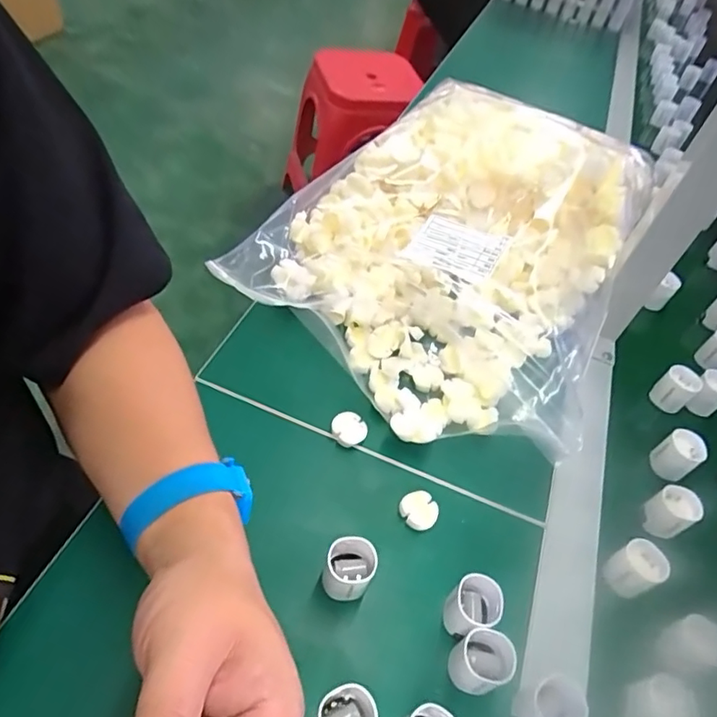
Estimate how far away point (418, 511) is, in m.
0.391
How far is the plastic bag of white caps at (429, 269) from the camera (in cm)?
52.2
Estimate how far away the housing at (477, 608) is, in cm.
34.6
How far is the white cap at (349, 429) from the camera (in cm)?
43.1
